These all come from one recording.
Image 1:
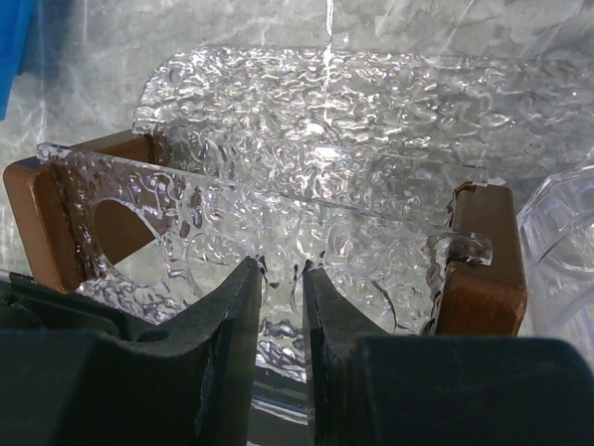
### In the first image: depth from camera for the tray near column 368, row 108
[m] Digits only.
0.187

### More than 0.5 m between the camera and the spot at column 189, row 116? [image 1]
no

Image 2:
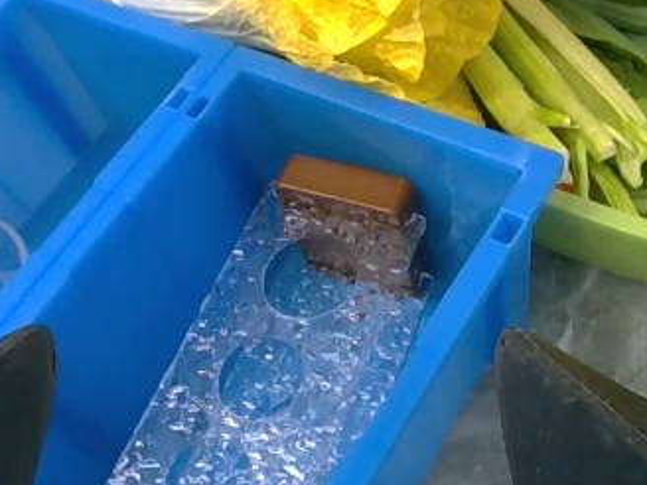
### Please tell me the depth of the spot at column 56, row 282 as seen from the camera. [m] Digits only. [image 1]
0.169

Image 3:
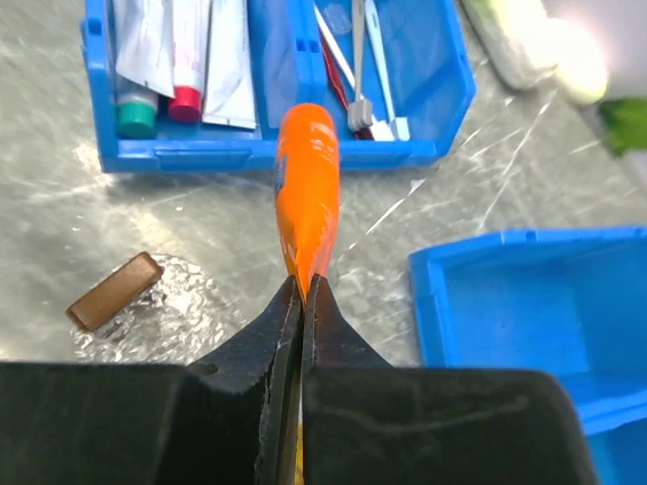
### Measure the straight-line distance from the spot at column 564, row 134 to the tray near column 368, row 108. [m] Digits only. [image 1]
0.086

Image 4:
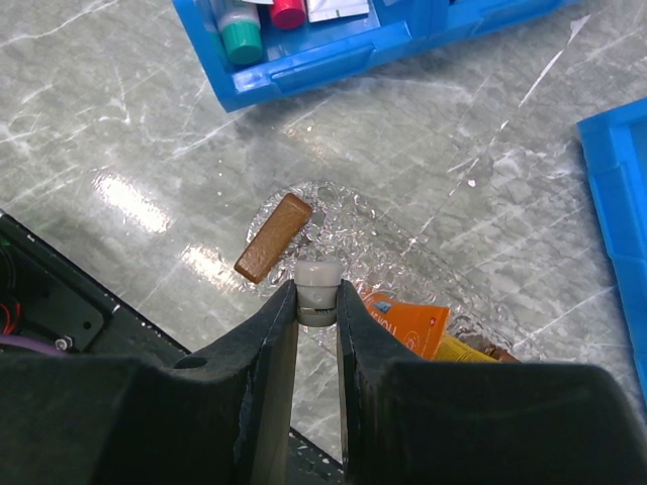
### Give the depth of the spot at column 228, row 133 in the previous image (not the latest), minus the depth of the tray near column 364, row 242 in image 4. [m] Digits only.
0.087

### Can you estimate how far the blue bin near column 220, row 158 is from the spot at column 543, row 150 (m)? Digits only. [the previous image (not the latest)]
0.415

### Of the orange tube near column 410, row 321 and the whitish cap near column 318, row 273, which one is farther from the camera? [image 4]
orange tube

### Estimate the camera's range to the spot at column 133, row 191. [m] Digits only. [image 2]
0.310

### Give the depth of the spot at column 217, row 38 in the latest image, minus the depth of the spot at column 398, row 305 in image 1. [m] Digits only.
0.137

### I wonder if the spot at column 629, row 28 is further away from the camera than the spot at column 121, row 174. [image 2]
yes

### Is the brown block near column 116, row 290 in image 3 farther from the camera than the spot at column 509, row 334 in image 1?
yes

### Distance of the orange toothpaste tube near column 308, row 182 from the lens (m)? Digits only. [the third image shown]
0.162

